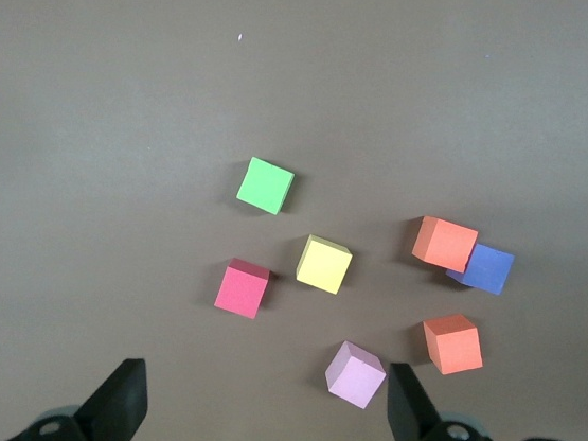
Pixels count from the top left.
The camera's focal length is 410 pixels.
What's the depth of the surface at (361, 372) in this frame?
22.8 inches
What's the depth of the surface at (120, 48) in this frame?
23.4 inches
What's the depth of the surface at (144, 169) in this frame?
24.1 inches
What's the depth of the surface at (470, 198) in this frame?
24.5 inches
What's the depth of the surface at (557, 78) in this frame?
23.8 inches
What's the depth of the surface at (31, 12) in this frame?
23.2 inches
Range to the surface at (177, 289)?
24.9 inches
Estimate, in the real 3D scene, the distance from the surface at (177, 289) to the surface at (470, 198).
18.5 inches
